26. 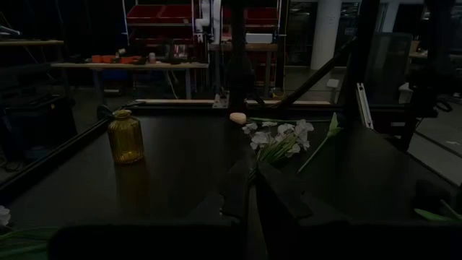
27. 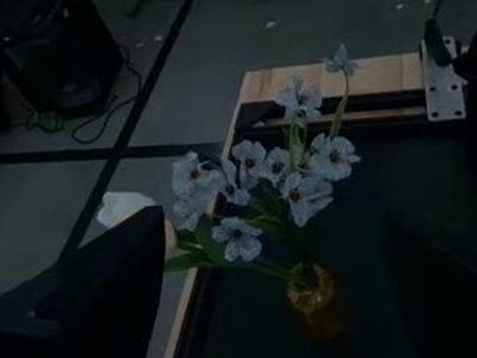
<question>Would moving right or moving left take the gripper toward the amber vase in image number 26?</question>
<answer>left</answer>
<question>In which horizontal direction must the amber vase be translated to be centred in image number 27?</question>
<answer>left</answer>
